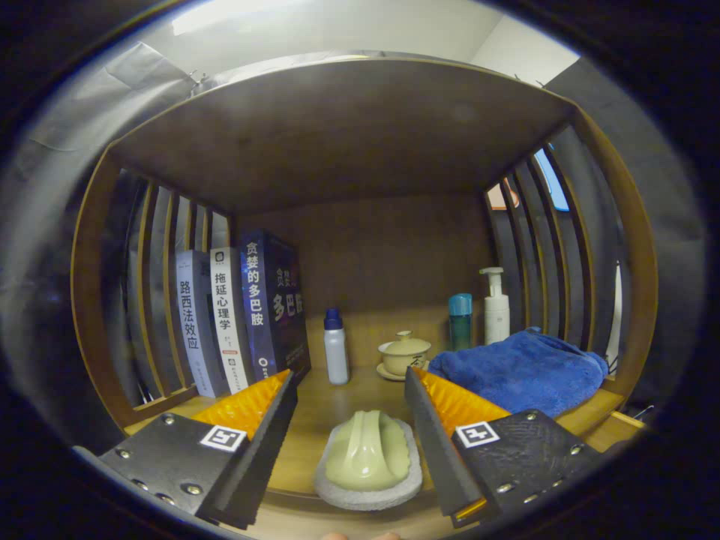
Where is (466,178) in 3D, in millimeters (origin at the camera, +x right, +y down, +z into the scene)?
(192, -190, 387)

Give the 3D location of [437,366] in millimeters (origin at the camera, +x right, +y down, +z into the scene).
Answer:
(99, 138, 277)

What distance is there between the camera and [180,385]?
0.245 meters

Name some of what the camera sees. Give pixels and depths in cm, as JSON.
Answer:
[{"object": "saucer", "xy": [388, 375], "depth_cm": 33.7}, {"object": "white pump bottle", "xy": [496, 307], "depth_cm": 36.4}, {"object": "moulded handle", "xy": [368, 457], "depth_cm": 10.6}, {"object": "wooden table", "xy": [316, 420], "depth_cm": 23.3}, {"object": "blue towel", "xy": [523, 371], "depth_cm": 19.8}, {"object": "wooden back panel", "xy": [384, 247], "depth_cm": 46.8}]

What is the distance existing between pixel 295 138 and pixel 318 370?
1.393 ft

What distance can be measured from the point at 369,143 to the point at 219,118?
0.187 m

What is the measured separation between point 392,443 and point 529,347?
23.0cm

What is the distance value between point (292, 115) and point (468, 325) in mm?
409

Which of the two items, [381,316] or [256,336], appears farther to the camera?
[381,316]

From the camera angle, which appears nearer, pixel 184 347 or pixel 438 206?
pixel 184 347

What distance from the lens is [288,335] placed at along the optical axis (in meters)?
0.348

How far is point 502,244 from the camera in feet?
1.401

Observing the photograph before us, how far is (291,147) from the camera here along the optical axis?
26.5 cm

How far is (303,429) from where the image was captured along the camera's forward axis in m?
0.211

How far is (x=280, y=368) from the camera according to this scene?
297mm

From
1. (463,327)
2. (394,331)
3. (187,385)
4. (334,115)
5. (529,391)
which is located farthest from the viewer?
(394,331)

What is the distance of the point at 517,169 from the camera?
31.8cm

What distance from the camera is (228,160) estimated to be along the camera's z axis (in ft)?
0.855
